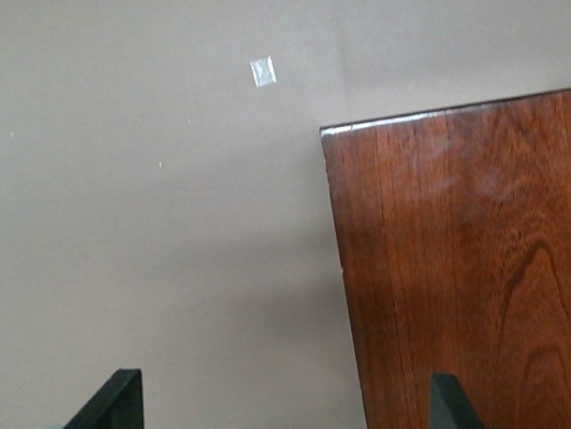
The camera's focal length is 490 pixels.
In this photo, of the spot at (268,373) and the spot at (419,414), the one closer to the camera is the spot at (419,414).
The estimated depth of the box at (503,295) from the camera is thirty-eight centimetres.
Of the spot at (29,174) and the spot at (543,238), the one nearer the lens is the spot at (543,238).
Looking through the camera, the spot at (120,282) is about sixty-three centimetres away.
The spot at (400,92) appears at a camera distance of fifty-six centimetres.
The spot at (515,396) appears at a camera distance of thirty-nine centimetres.
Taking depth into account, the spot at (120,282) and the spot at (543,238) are forty-nine centimetres apart.
